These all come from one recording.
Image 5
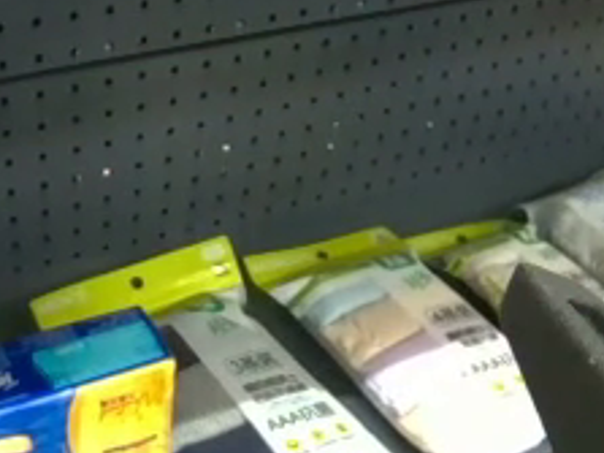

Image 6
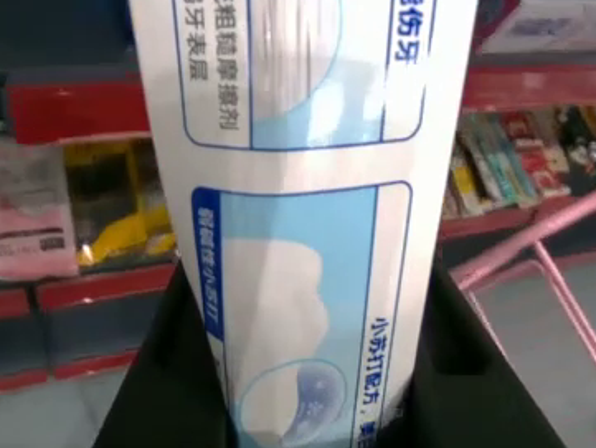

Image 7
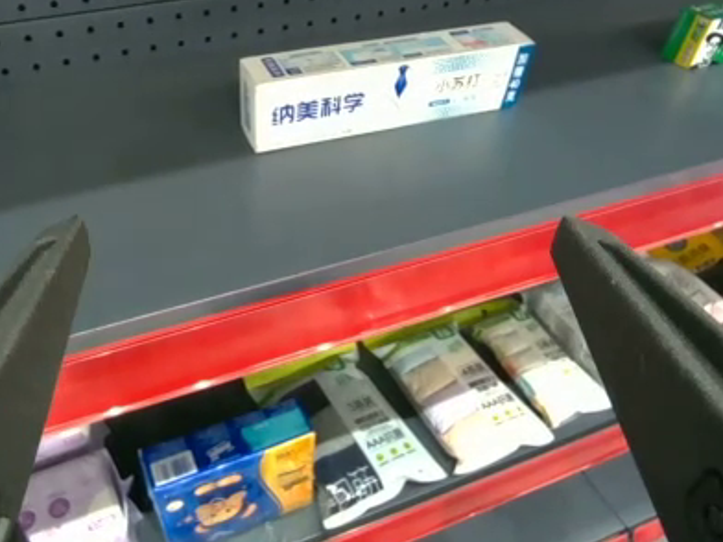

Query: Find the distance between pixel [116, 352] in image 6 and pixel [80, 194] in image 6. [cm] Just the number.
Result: 46.1
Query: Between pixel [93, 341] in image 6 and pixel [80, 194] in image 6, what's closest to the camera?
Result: pixel [80, 194] in image 6
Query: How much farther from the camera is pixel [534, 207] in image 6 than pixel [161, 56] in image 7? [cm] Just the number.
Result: 52.1
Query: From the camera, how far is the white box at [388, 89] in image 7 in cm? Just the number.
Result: 44.2
